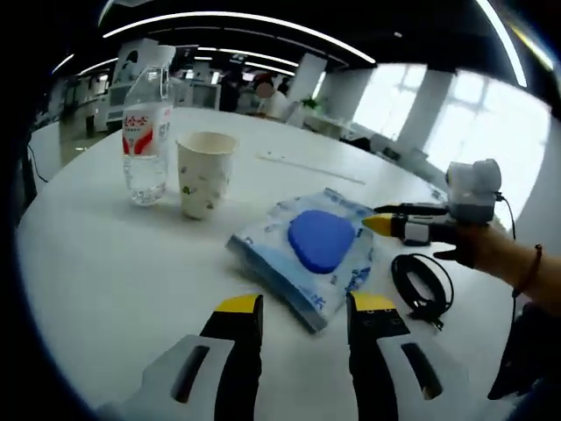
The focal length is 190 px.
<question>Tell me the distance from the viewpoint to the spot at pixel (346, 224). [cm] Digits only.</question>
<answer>25.1</answer>
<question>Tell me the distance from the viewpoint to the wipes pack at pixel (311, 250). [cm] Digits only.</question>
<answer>18.6</answer>
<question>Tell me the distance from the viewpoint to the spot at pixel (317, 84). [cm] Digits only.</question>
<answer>468.0</answer>
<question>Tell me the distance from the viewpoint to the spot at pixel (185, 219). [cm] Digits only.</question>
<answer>17.3</answer>
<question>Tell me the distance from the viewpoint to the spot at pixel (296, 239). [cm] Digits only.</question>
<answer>19.2</answer>
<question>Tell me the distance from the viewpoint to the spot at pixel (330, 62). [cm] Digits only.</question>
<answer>438.9</answer>
